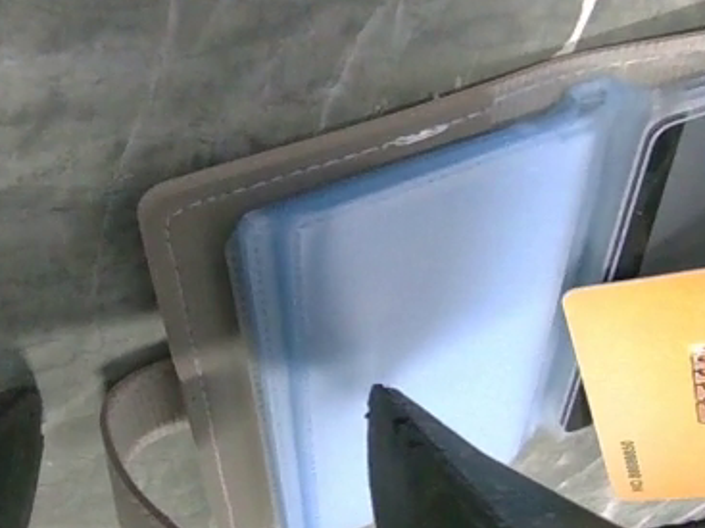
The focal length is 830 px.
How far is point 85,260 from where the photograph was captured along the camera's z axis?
12.9 centimetres

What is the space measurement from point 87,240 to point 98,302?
0.013 metres

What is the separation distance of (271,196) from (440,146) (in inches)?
1.11

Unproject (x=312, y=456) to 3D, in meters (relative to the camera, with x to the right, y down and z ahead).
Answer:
(-0.008, 0.038, 0.162)

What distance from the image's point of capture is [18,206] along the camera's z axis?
117mm

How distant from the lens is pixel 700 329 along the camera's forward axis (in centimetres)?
17.4

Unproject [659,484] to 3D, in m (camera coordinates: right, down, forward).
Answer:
(0.074, 0.054, 0.212)

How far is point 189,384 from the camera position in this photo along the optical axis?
156mm

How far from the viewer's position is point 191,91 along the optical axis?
0.118m

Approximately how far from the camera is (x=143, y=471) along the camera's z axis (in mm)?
169

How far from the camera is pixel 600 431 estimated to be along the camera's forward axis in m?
0.196

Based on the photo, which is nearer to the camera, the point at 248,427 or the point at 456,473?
the point at 456,473

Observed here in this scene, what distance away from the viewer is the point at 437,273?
0.478 ft

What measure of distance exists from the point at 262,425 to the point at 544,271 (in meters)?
0.059

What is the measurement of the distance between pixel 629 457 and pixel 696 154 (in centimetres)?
8.3

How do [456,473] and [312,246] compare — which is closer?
[456,473]

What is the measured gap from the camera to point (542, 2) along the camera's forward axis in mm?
134

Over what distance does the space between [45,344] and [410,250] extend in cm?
6.4

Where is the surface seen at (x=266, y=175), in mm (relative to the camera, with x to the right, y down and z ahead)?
(-14, -14, 133)

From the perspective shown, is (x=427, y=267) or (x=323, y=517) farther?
(x=323, y=517)

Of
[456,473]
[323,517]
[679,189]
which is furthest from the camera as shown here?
[323,517]

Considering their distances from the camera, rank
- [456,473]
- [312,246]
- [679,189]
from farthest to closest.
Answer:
[679,189] > [312,246] > [456,473]

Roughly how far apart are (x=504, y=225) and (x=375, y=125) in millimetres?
28
